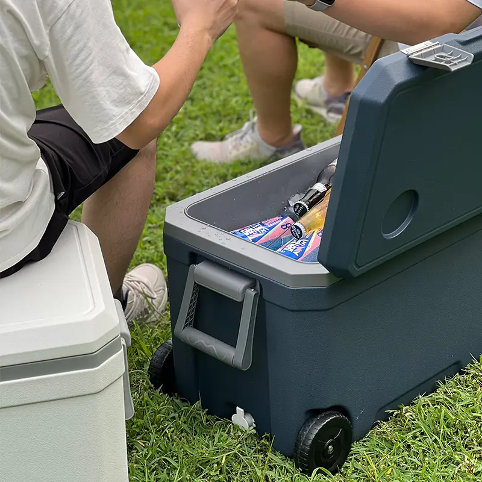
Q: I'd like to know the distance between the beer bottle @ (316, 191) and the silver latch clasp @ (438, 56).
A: 37 cm or so.
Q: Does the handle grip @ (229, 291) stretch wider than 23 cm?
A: No.
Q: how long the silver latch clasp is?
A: Maybe 9 cm.
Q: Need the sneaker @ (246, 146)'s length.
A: Roughly 25 cm.
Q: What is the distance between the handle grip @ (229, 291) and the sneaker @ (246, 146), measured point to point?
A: Close to 106 cm.
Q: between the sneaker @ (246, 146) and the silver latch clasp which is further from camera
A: Looks like the sneaker.
